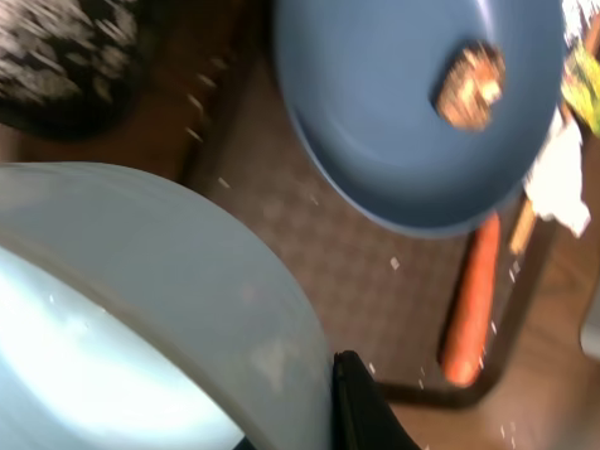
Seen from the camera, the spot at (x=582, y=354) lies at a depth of 41.5 centimetres.
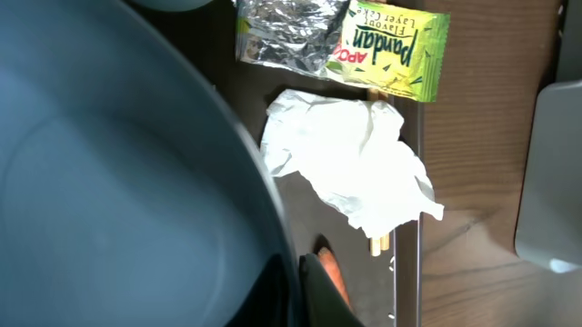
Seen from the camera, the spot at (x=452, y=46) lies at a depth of 21.7 centimetres.
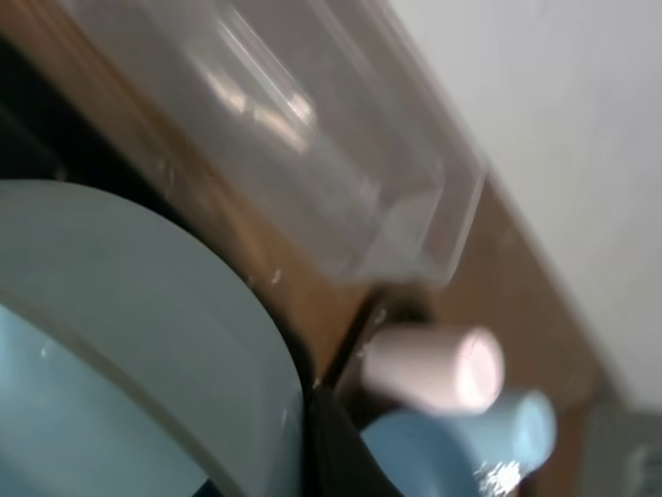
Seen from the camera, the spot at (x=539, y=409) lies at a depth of 38.3 centimetres.
